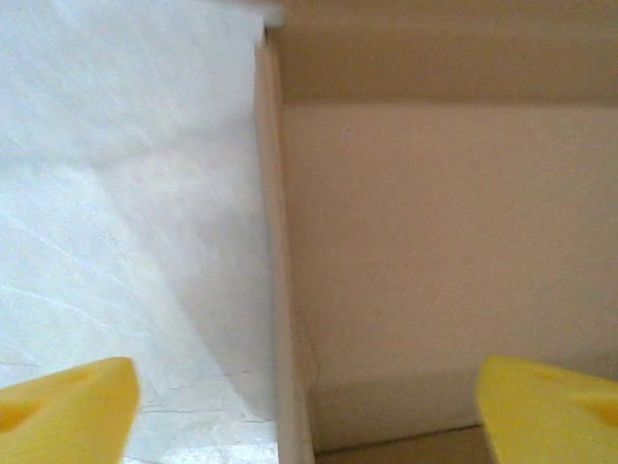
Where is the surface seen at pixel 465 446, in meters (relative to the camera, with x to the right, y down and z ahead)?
(0.077, 0.101, 0.178)

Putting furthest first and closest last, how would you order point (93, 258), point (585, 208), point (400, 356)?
point (585, 208), point (400, 356), point (93, 258)

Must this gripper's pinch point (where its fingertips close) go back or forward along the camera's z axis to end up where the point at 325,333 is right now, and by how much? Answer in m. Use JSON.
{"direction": "forward", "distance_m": 0.083}

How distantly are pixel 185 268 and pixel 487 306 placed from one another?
148 mm

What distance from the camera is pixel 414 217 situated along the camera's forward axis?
184 millimetres

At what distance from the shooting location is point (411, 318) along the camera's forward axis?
18.3 cm

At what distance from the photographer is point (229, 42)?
16.9cm

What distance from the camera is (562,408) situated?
65 mm

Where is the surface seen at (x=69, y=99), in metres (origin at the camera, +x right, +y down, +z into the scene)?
(-0.098, -0.056, 0.156)

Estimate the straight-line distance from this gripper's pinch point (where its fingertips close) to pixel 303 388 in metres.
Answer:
0.087

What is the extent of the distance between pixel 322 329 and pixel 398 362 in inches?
1.64

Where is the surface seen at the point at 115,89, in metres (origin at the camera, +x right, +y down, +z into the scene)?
(-0.080, -0.061, 0.160)

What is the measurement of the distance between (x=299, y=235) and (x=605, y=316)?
175 millimetres

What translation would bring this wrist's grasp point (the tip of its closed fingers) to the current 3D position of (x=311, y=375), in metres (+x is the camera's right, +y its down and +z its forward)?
(0.003, 0.030, 0.081)

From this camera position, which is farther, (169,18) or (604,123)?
(604,123)

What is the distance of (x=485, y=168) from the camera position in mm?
192

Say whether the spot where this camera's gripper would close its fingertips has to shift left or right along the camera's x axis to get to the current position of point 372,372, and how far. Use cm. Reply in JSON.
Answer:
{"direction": "right", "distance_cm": 3.2}

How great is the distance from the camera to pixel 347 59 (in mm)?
168

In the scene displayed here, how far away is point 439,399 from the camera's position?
0.186 meters

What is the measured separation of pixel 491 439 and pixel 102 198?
15.9 cm

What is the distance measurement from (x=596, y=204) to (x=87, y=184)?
25.4 centimetres

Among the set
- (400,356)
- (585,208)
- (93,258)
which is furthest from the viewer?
(585,208)

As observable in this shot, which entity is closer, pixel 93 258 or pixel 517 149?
pixel 93 258

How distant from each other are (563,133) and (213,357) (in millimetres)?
211

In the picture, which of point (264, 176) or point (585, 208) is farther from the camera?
point (585, 208)

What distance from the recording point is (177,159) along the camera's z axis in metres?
0.164

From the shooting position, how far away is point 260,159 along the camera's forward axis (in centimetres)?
17.0
